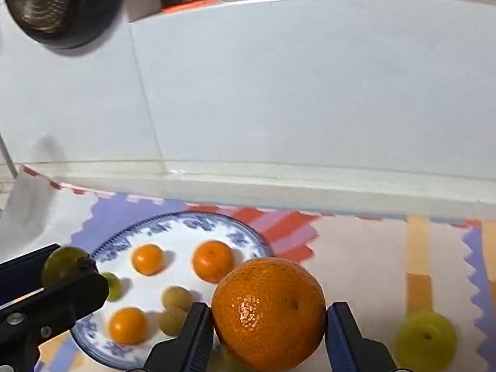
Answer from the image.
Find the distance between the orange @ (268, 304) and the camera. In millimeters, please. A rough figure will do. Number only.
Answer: 109
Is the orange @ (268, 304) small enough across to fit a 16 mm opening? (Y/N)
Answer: N.
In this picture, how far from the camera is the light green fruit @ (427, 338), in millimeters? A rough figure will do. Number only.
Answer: 217
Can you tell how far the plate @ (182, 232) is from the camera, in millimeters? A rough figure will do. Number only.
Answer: 406
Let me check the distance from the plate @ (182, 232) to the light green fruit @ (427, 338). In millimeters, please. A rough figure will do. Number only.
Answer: 291
